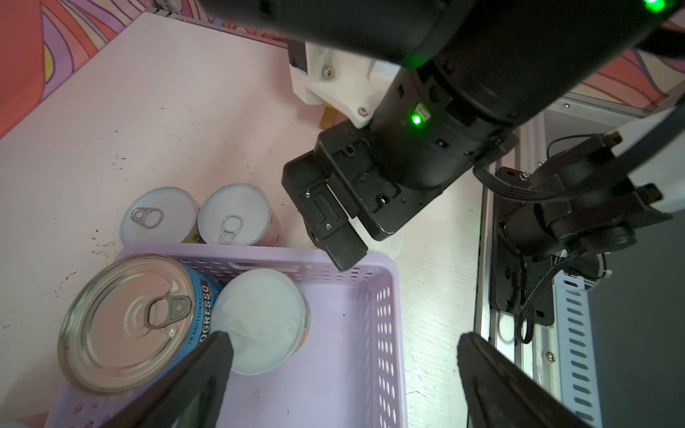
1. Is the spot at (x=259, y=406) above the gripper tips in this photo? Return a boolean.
False.
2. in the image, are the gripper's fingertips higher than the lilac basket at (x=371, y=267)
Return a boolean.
False.
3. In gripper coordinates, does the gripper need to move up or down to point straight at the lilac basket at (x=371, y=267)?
To aim directly at the lilac basket at (x=371, y=267), the end effector must shift, in its own frame, down.
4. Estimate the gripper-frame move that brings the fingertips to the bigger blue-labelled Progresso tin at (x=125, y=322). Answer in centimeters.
In the end effector's own frame, reaching the bigger blue-labelled Progresso tin at (x=125, y=322) takes a move of 15.4 cm to the left, 5.4 cm down and 5.5 cm forward.
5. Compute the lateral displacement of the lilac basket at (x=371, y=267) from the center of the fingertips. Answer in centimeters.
For the lilac basket at (x=371, y=267): 2.7 cm to the right.
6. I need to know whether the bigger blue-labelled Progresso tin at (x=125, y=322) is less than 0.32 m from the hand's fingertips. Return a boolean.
true
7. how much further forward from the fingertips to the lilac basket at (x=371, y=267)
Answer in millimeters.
118 mm.
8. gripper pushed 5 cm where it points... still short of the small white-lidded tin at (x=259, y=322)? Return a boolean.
true
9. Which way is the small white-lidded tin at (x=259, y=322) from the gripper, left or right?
The small white-lidded tin at (x=259, y=322)? left.
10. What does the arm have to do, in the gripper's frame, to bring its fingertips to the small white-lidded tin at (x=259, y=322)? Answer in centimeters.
Using the gripper's own axes, the move from the fingertips to the small white-lidded tin at (x=259, y=322) is 6.7 cm to the left, 7.3 cm down and 7.1 cm forward.
